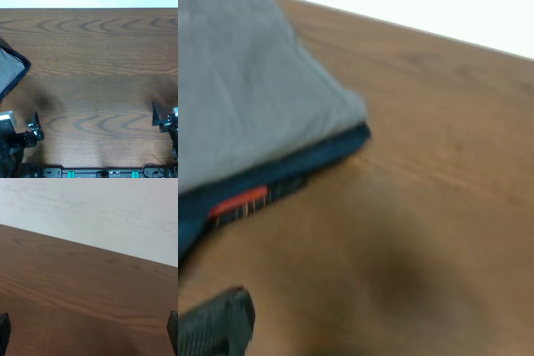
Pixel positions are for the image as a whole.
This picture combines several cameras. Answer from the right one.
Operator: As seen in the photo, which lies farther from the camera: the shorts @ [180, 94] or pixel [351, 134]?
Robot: pixel [351, 134]
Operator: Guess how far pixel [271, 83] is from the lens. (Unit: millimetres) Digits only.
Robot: 307
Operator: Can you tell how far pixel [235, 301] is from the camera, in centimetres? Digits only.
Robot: 9.3
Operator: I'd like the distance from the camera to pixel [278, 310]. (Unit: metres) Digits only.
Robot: 0.301
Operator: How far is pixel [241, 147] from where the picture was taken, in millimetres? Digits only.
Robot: 265
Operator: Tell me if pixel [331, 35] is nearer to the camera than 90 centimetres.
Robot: Yep
